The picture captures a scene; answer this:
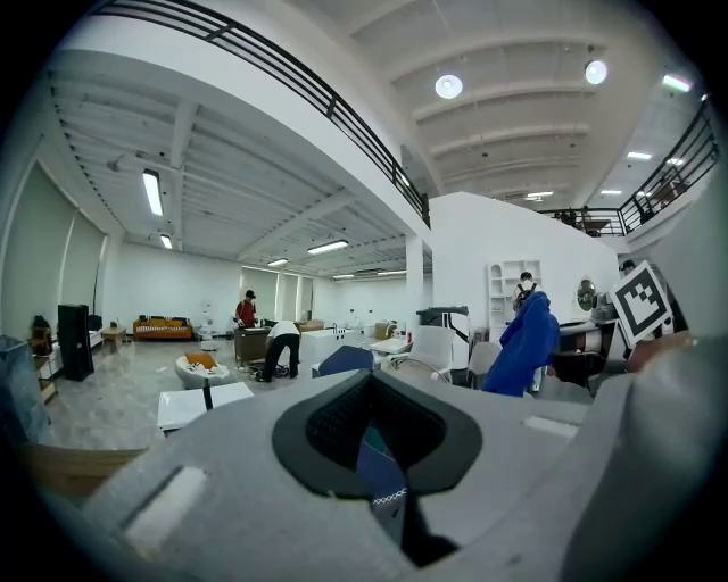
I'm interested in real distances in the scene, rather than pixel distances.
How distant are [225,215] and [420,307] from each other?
3857mm

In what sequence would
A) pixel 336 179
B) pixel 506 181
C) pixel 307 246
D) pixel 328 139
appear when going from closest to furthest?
1. pixel 328 139
2. pixel 336 179
3. pixel 307 246
4. pixel 506 181

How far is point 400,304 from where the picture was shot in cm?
591.5

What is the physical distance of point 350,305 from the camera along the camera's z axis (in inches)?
243.50

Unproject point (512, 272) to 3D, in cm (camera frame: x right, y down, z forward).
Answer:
(267.9, -30.3, 258.3)

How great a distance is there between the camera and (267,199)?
2156 millimetres

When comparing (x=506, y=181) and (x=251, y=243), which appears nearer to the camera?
(x=251, y=243)

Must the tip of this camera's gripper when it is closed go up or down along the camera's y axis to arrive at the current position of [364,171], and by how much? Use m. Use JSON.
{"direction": "up", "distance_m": 1.323}

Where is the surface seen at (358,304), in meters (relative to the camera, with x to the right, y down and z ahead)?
(-0.239, 0.555, 6.219)

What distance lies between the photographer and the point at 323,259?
17.261 ft

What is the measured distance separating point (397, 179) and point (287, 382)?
157.33 inches

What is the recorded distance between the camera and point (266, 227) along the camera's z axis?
3175 mm

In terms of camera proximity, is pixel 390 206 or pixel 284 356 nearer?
pixel 390 206

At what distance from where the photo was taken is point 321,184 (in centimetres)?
195.9

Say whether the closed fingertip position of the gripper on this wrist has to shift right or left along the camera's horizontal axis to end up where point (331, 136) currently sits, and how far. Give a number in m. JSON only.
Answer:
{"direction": "left", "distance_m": 0.315}

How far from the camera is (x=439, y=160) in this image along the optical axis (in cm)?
478.9

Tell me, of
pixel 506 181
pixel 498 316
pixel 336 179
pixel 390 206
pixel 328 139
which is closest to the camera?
pixel 328 139

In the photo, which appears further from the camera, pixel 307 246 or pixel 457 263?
pixel 307 246

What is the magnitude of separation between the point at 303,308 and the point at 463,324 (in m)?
4.781

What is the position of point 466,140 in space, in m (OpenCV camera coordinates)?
(3.051, -4.481, 3.772)

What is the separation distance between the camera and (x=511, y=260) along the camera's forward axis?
256.3cm

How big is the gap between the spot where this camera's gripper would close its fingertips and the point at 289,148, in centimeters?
170.8

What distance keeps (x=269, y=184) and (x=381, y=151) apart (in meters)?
1.822

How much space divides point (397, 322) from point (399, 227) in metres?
3.866

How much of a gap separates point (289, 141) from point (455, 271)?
3.371 m

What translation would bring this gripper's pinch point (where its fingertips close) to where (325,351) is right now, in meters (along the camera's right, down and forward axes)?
(-0.971, 1.486, 3.894)

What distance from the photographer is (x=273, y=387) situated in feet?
7.563
